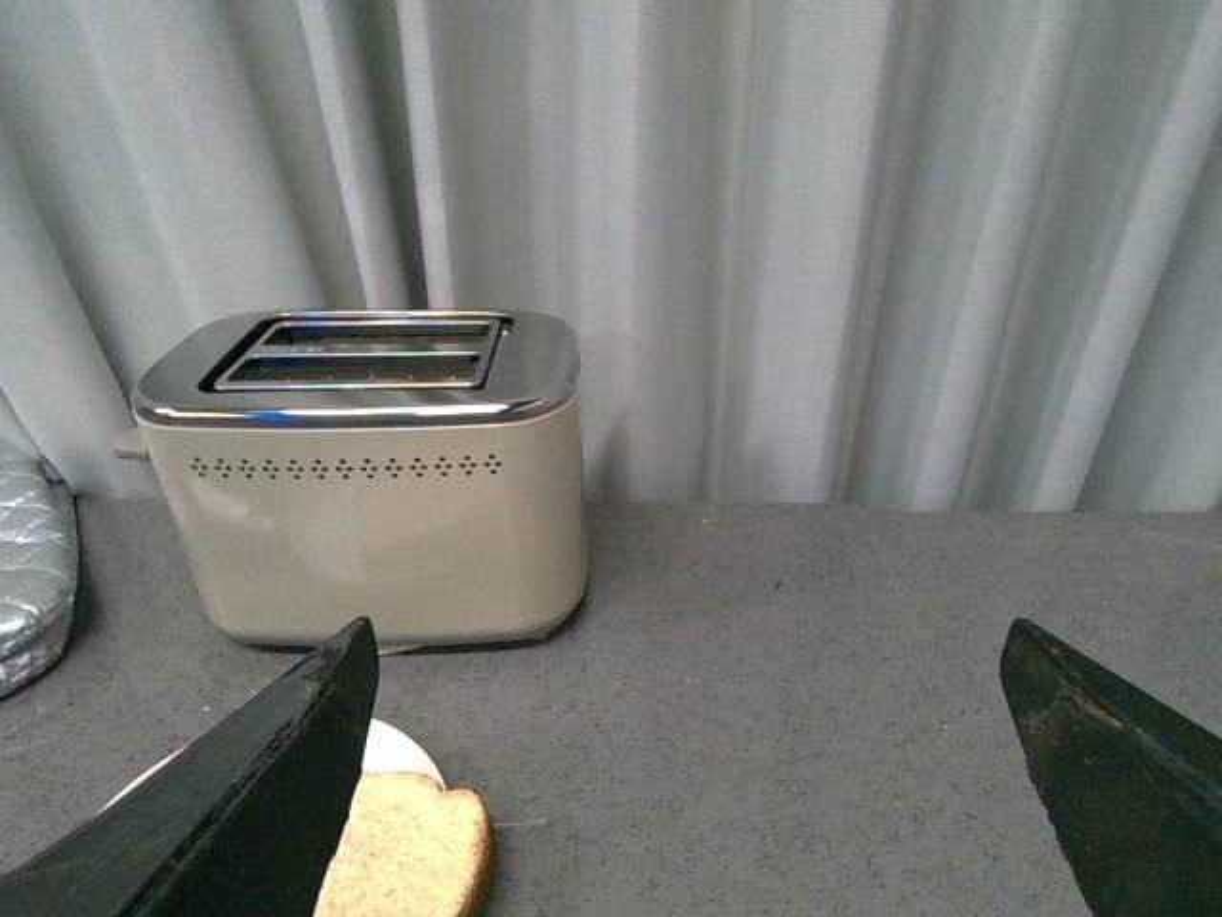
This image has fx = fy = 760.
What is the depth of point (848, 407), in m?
0.625
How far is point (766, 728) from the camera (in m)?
0.438
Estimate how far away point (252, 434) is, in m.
0.398
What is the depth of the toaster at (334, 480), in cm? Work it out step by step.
Physical span ≈ 23.7 cm
Edges: (159, 480), (581, 480)
Span in the image = 581 - 159 = 422 px
Distance from the camera = focal length * physical span / span in the image = 760 * 23.7 / 422 = 42.7 cm
